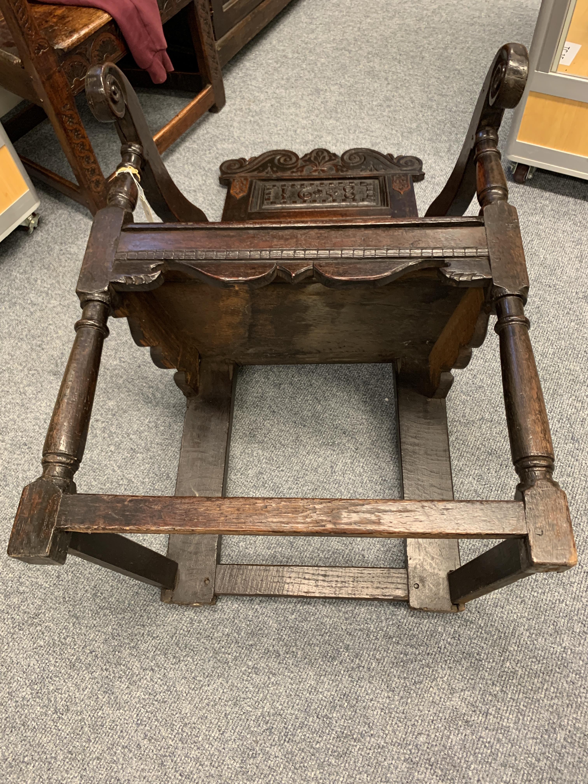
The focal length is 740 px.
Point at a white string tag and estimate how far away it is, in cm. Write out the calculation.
Pixel: (140, 190)
Opposite edges: (126, 166), (154, 223)
Apparent span = sqrt((154 - 126)^2 + (223 - 166)^2) = 64 px
Actual span: about 9.0 cm
Depth = focal length * actual span / apparent span = 740 * 9.0 / 64 = 104.1 cm
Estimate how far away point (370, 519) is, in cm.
78.6
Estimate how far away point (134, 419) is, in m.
1.356
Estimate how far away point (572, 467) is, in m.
1.239
